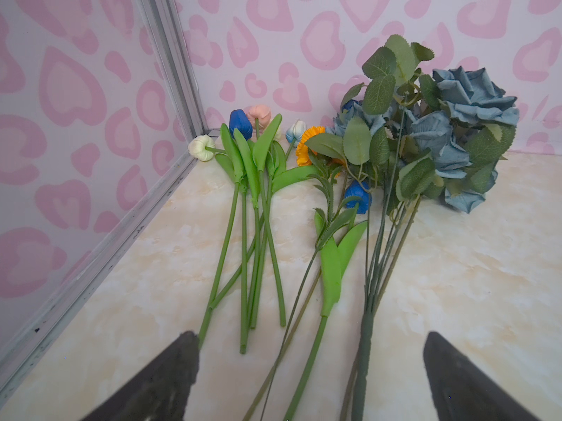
Could you tell me how far to the left or right the tulips is from the fingers?
(1) left 70 millimetres
(2) right 70 millimetres
1
Identify whether the small blue rose is left or right of the gripper in the image.
(1) left
(2) right
2
260 millimetres forward along the gripper axis — would that still leave it short of the small blue rose?
(1) No
(2) Yes
1
Looking down the gripper's axis, how far ahead of the tips is the tulips?
(1) 448 millimetres
(2) 226 millimetres
2
